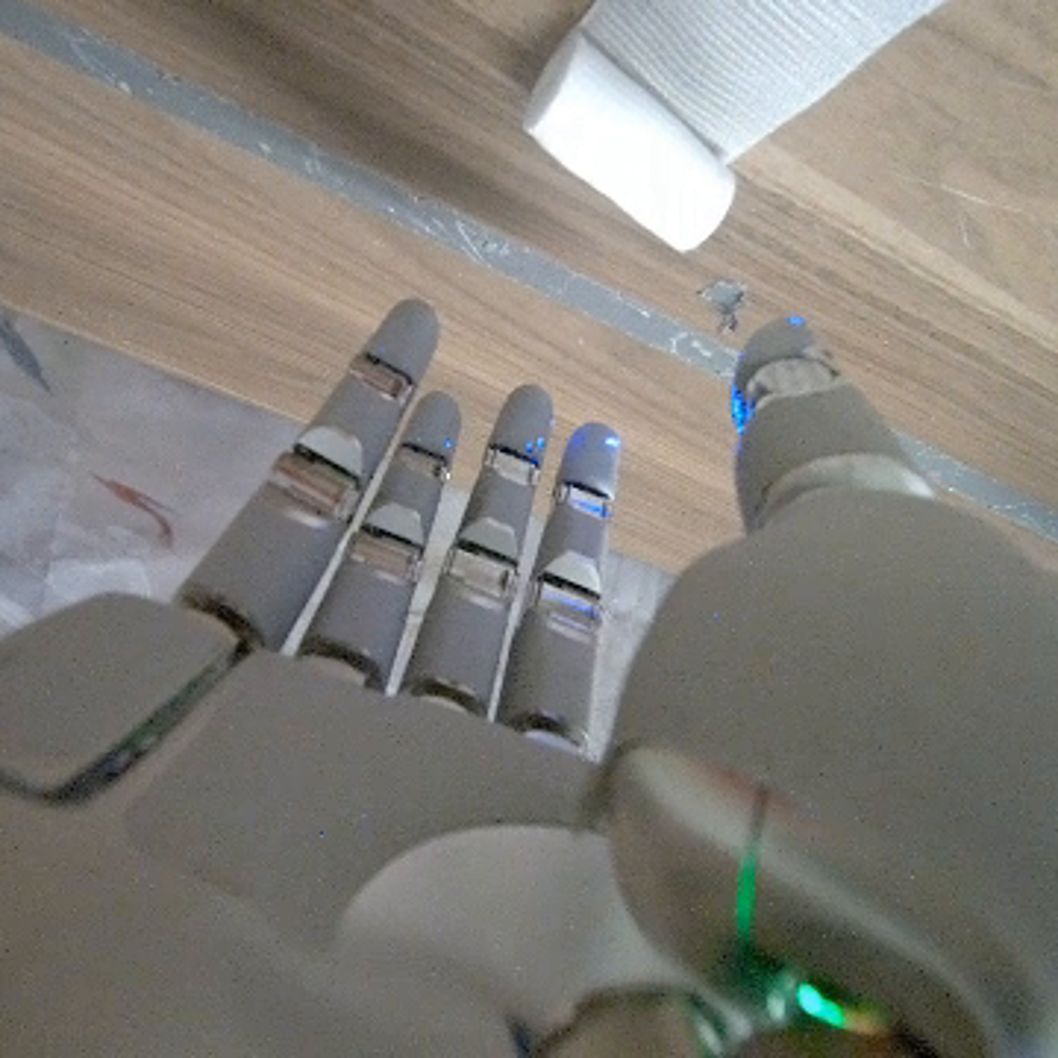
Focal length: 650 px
What's your best estimate of how long the small roll is? (Unit: mm)

Maybe 54 mm.

please estimate depth for the small roll
(Unit: mm)

Looks like 158 mm.

